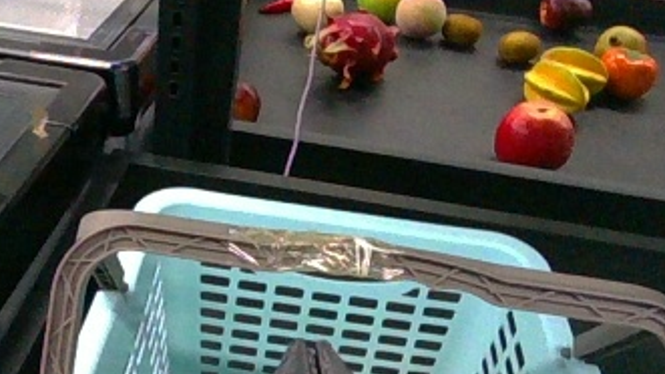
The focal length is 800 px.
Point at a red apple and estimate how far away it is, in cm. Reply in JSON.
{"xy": [535, 133], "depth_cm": 101.6}
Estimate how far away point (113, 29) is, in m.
0.91
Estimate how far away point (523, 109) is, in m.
1.04
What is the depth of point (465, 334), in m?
0.58
